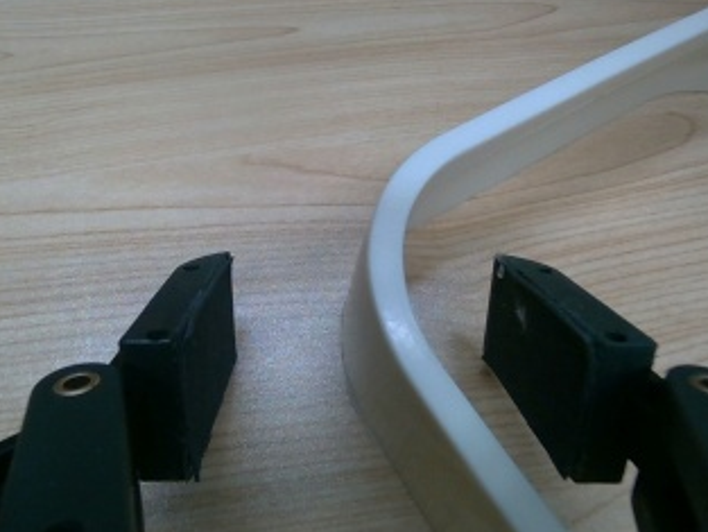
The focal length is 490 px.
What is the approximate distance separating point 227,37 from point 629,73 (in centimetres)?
11.9

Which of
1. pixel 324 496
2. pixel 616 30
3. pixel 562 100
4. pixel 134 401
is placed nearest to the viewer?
pixel 134 401

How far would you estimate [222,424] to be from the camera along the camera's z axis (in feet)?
0.318

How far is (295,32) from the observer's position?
0.543ft

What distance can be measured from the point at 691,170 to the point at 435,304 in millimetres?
93

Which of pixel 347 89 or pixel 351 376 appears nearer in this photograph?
pixel 351 376

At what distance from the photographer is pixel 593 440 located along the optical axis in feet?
0.237

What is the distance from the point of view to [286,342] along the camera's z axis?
0.108 m

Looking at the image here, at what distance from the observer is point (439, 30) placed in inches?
6.87

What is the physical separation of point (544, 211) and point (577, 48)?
0.257 feet

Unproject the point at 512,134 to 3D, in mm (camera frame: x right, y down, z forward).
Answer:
(34, -29, 110)

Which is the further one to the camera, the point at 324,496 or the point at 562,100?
the point at 562,100

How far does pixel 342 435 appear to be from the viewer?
9.9cm

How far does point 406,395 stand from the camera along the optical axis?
3.06 inches

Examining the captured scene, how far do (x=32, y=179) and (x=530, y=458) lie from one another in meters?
0.136

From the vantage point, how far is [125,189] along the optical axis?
124 millimetres

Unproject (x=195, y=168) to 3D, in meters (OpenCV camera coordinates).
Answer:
(-0.043, -0.026, 0.130)
